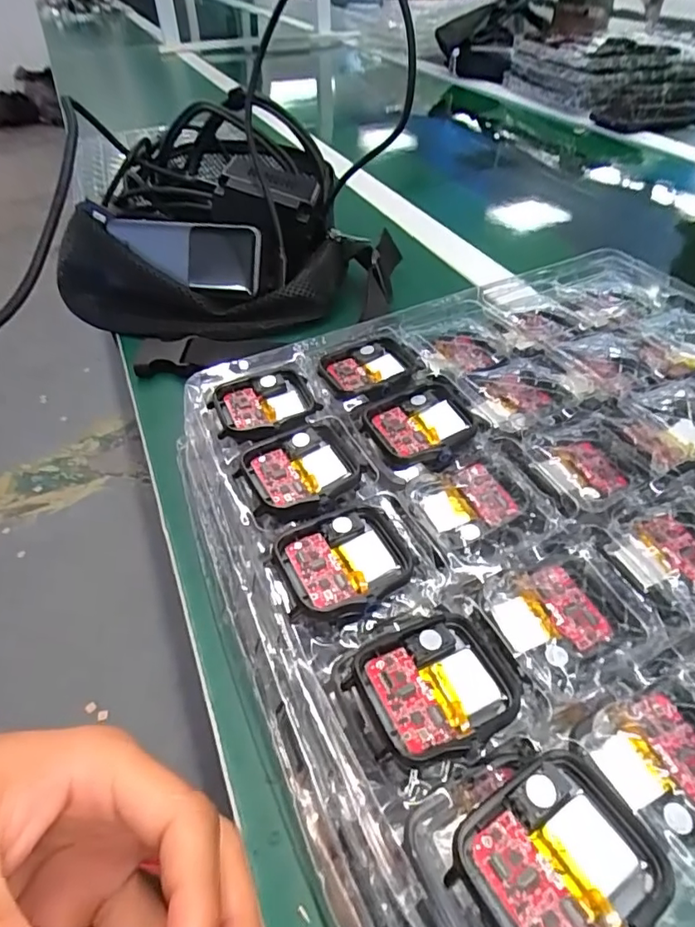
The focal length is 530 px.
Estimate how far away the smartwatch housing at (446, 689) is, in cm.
16.1
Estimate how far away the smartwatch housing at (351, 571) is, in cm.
18.8
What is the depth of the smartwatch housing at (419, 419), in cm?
23.5
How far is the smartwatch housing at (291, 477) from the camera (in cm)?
21.8
